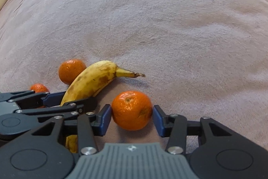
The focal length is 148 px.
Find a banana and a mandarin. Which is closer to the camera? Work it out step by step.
Banana: at (91, 82), depth ≈ 18.7 cm
Mandarin: at (131, 109), depth ≈ 13.5 cm
Comparison: 13.5 < 18.7
Answer: mandarin
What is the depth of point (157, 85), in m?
0.191
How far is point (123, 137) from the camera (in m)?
0.177
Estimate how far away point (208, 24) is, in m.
0.205
